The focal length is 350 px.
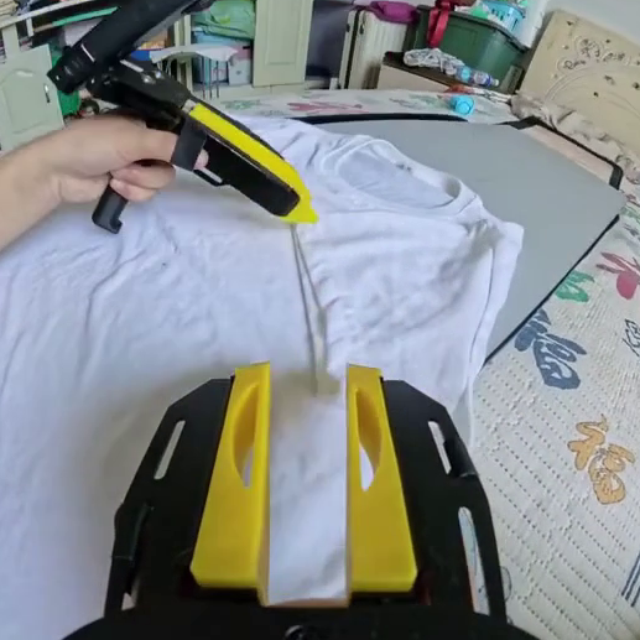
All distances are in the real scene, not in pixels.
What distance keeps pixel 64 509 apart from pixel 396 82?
2177 millimetres

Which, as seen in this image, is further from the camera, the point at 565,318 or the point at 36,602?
the point at 565,318

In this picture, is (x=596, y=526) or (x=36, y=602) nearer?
(x=36, y=602)

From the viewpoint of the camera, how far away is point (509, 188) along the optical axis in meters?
0.532

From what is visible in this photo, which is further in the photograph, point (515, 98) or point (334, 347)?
point (515, 98)

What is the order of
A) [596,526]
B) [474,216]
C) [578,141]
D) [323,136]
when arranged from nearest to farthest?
[596,526] → [474,216] → [323,136] → [578,141]

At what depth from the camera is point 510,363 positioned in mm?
268

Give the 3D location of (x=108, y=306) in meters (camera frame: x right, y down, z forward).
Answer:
(-0.163, -0.015, 0.242)

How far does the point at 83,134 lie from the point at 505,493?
389mm

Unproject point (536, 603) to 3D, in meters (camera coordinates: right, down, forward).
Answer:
(0.135, 0.163, 0.140)

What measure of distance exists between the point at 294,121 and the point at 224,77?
7.811ft

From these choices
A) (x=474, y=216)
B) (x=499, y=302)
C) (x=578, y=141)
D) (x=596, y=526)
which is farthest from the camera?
(x=578, y=141)

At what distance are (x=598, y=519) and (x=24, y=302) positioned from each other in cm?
49.0

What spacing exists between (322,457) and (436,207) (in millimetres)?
334

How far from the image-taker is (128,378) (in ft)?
0.663

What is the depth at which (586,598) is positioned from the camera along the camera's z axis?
0.139 meters

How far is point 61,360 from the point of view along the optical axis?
0.204 m

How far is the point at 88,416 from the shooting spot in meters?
0.180

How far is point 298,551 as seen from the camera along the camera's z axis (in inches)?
6.15

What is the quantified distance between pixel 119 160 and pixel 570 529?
0.418 meters

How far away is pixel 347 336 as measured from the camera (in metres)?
0.241

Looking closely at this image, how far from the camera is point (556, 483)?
19.7cm

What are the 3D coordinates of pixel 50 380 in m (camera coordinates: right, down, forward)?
(-0.184, 0.035, 0.193)
